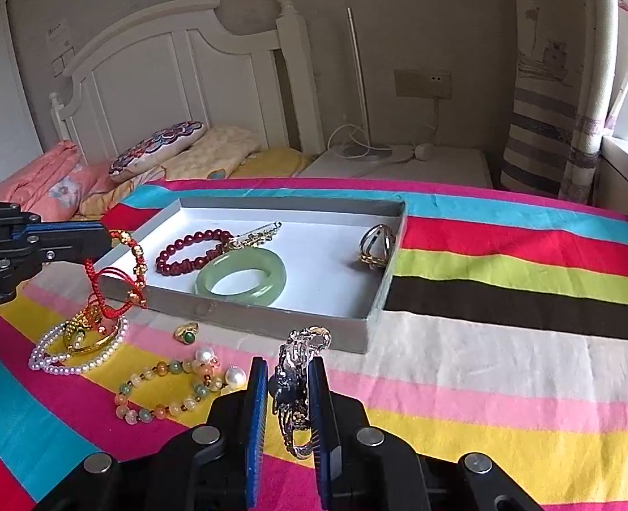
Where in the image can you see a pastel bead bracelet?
(165, 391)

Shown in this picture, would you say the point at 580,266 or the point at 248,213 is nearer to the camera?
the point at 580,266

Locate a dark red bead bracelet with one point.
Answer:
[193, 252]

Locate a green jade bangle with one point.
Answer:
(242, 278)

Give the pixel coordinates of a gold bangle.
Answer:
(89, 343)

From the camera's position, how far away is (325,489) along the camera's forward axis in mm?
61

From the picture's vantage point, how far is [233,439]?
0.071 meters

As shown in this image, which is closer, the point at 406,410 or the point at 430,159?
the point at 406,410

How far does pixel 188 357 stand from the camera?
23.9cm

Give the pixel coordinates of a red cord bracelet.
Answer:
[114, 278]

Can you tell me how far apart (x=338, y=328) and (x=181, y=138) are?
1.033m

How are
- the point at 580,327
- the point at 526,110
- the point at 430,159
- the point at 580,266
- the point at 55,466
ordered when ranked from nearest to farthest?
the point at 55,466
the point at 580,327
the point at 580,266
the point at 526,110
the point at 430,159

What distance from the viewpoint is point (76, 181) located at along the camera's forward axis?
3.565ft

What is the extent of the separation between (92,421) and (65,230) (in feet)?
0.455

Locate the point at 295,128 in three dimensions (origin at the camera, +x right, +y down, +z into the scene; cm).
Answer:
(-5.7, -44.4, 116.3)

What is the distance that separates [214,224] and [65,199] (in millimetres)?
999

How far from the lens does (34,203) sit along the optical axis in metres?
0.905

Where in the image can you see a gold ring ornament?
(377, 246)

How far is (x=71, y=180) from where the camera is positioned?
1071mm

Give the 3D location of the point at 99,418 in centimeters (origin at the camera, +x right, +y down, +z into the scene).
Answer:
(-15.2, 11.4, 19.4)

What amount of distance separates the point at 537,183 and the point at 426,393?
68.6 cm

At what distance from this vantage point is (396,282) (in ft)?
0.921

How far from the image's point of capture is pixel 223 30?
1.014 meters
